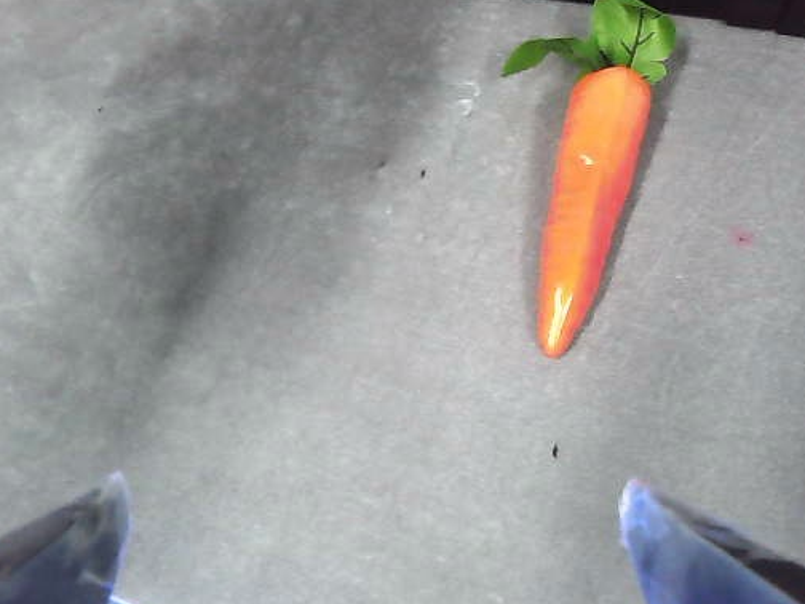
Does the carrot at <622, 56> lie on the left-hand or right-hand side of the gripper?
Right.
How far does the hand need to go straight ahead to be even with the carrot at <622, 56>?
27.0 centimetres.
